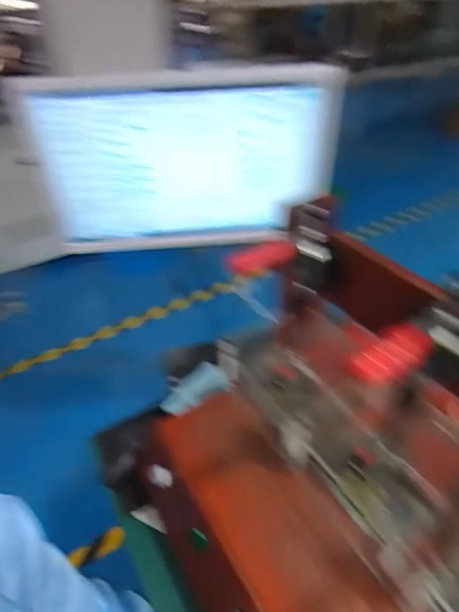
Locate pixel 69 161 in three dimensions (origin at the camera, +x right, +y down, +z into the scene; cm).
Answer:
(-24.1, -21.8, 59.5)

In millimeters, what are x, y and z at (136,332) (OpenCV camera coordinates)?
(-488, 138, 2073)

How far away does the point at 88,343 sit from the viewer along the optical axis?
2.05m

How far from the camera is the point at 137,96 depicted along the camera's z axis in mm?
539

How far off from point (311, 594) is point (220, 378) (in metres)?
0.37

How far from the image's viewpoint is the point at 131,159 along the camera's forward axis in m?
0.61

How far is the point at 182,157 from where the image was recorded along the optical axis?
0.61 meters

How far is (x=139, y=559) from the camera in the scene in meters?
0.61

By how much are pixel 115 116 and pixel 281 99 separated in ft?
0.77

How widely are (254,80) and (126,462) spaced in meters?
0.63

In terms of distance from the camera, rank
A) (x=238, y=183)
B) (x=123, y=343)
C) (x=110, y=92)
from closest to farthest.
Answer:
(x=110, y=92) < (x=238, y=183) < (x=123, y=343)

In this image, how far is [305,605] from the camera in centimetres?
41.5

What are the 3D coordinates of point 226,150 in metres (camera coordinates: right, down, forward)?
(-0.004, -0.234, 0.595)

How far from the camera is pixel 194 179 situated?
64.2cm

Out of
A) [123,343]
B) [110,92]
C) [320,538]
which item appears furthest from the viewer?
[123,343]

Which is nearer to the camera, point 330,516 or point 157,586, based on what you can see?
point 330,516

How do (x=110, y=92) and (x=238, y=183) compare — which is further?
(x=238, y=183)

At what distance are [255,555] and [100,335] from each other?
1801mm

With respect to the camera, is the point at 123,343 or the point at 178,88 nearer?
the point at 178,88

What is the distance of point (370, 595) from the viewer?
409 mm

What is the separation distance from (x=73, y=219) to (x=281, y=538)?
1.978 feet

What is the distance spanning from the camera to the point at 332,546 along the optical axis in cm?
44.3

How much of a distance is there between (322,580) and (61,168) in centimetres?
63.9
